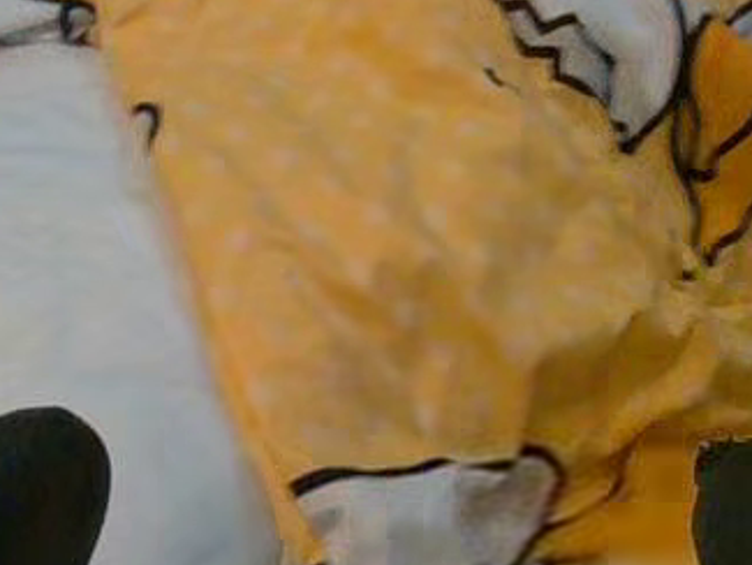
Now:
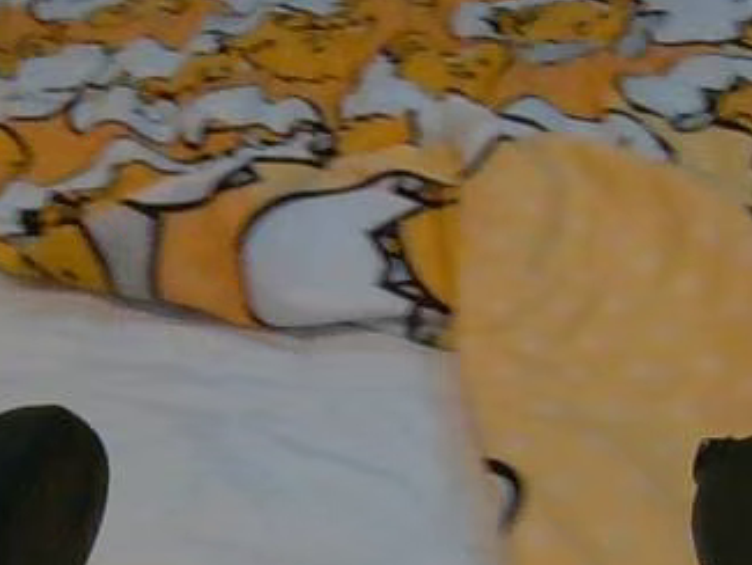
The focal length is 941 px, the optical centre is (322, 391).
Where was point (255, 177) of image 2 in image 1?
out of view
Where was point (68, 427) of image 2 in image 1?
on the gripper
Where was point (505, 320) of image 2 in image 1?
[140, 3]
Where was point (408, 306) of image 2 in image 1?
[57, 11]
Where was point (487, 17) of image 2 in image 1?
out of view
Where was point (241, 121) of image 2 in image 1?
out of view
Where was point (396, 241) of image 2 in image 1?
out of view
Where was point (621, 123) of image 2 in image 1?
out of view
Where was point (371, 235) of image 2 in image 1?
out of view
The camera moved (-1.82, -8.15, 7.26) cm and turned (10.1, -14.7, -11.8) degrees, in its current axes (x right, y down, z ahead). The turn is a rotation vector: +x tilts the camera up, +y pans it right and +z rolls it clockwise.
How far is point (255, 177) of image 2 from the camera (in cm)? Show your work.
In image 1: out of view, so can't triangulate
Depth by eye ~ 54.0 cm
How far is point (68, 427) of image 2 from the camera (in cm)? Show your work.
In image 1: it moves with the camera, so can't triangulate
Depth by eye ~ 9.4 cm
